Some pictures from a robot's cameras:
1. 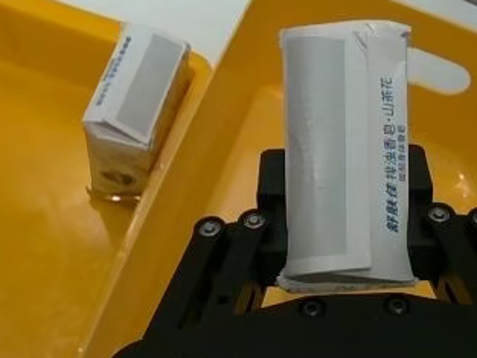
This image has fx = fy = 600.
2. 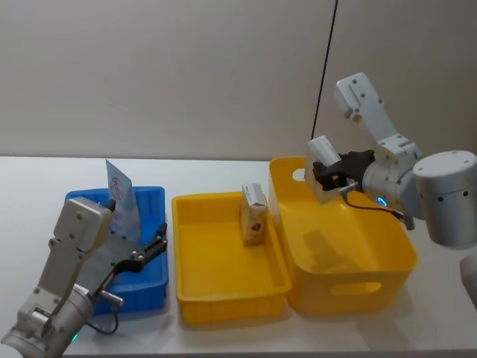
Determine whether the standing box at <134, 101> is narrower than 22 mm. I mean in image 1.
no
